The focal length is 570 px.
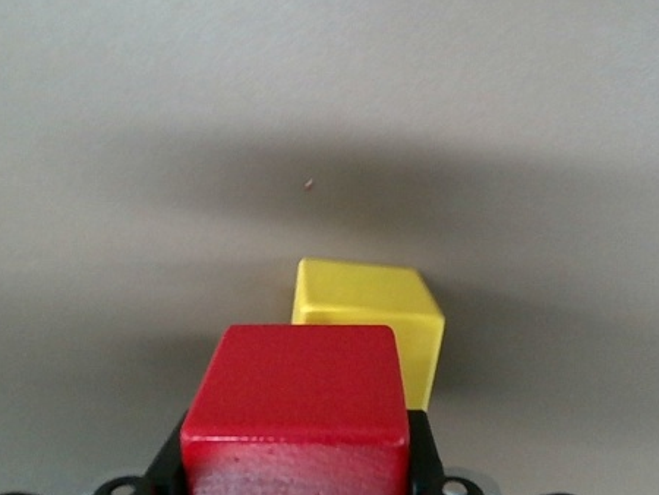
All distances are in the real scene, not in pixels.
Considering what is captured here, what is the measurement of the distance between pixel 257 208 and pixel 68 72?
0.273 feet

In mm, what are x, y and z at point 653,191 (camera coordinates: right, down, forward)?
(133, -23, 228)

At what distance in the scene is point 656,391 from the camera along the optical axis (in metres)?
0.260

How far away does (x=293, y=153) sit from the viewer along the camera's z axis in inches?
8.47

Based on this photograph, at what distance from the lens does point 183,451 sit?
12.4 cm

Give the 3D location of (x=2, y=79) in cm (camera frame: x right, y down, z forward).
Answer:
(-11.7, -6.0, 20.1)

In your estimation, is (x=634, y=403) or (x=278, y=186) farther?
(x=634, y=403)

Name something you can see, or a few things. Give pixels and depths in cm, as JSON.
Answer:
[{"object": "yellow cube", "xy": [371, 289], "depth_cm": 20.5}, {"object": "red block", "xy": [293, 441], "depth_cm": 12.3}]

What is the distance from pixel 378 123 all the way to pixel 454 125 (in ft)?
0.097

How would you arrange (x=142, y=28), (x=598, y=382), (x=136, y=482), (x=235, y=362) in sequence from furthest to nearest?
1. (x=598, y=382)
2. (x=142, y=28)
3. (x=235, y=362)
4. (x=136, y=482)

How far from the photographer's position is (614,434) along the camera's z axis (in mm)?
265

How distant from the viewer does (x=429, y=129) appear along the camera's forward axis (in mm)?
215

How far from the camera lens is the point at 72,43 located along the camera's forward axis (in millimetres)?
198

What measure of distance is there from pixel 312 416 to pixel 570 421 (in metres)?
0.181

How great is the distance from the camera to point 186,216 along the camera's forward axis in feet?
0.724

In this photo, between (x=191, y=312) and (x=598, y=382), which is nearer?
(x=191, y=312)

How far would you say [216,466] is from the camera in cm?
12.4

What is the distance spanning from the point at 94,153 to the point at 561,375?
217 mm
